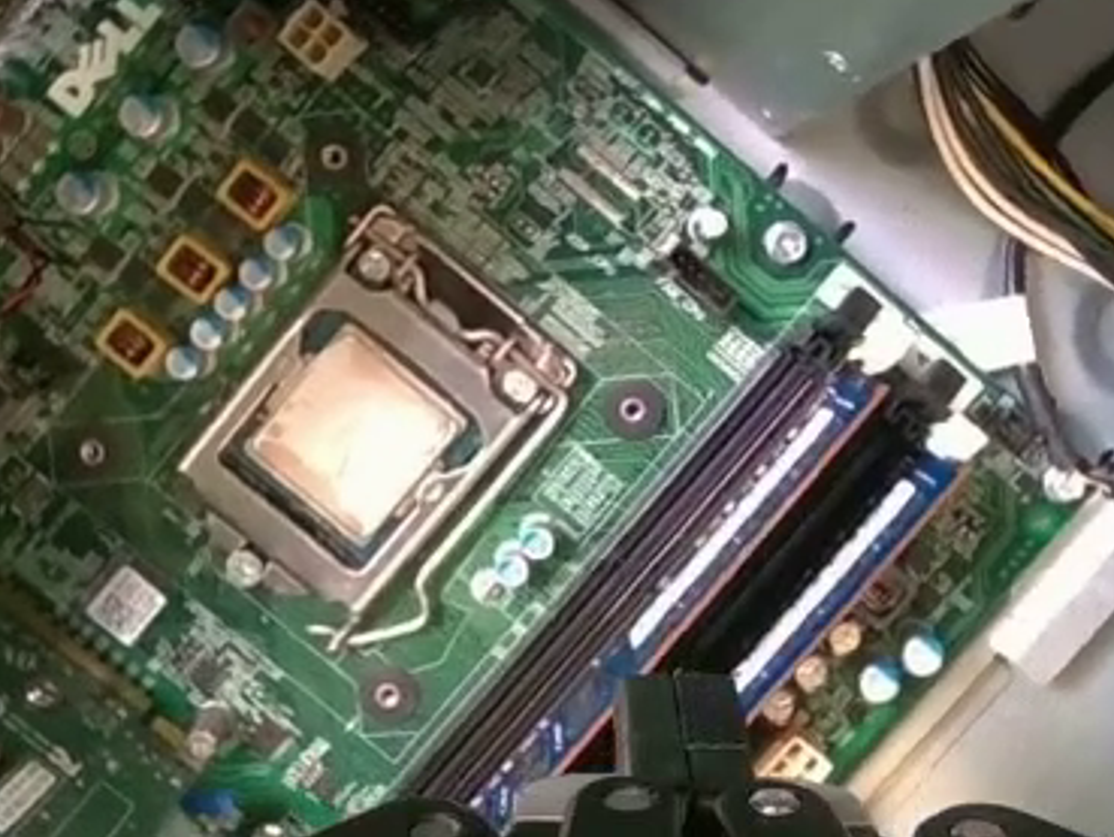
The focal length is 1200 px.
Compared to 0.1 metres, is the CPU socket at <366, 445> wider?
Nope.
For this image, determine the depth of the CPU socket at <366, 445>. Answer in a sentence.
It's about 0.227 metres away.
